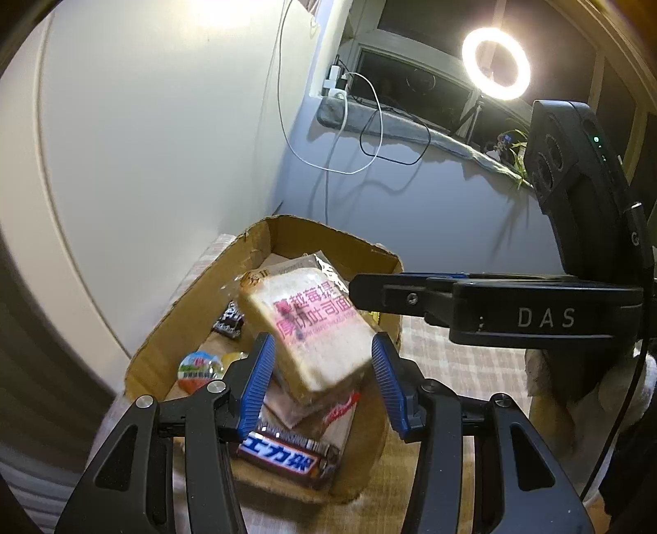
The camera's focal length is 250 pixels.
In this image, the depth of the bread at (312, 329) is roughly 179 millimeters.
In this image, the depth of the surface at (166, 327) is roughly 161 millimeters.
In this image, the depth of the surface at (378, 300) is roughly 120 millimeters.
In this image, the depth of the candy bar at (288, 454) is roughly 142 millimeters.
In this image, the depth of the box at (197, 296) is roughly 196 millimeters.
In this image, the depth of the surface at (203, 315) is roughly 210 millimeters.
